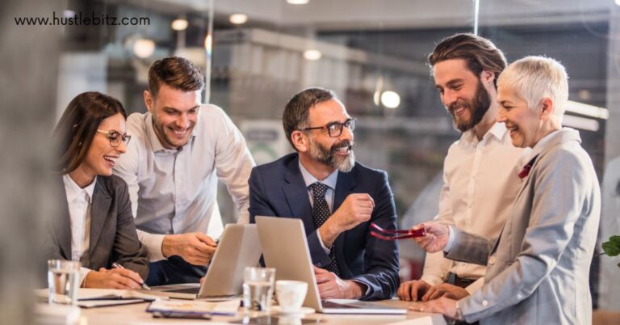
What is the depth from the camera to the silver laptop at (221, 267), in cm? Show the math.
Opposite edges: (256, 225), (192, 299)
Physical size across the line of sight ≈ 31.5 cm
Size in the image = √((256 − 192)² + (299 − 225)²) = 98 px
Focal length ≈ 800 px
Distance = focal length × physical size / size in the image = 800 × 31.5 / 98 = 257.1 cm
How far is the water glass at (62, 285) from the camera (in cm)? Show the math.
Opposite edges: (64, 260), (64, 303)
Physical size across the line of sight ≈ 11.3 cm
Size in the image = 303 − 260 = 43 px
Distance = focal length × physical size / size in the image = 800 × 11.3 / 43 = 210.2 cm
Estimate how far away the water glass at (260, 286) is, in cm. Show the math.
Opposite edges: (258, 267), (258, 311)
Physical size across the line of sight ≈ 12.0 cm
Size in the image = 311 − 267 = 44 px
Distance = focal length × physical size / size in the image = 800 × 12.0 / 44 = 218.2 cm
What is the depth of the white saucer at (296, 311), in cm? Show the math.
Opposite edges: (271, 309), (315, 311)
Physical size across the line of sight ≈ 11.8 cm
Size in the image = √((315 − 271)² + (311 − 309)²) = 44 px
Distance = focal length × physical size / size in the image = 800 × 11.8 / 44 = 214.5 cm
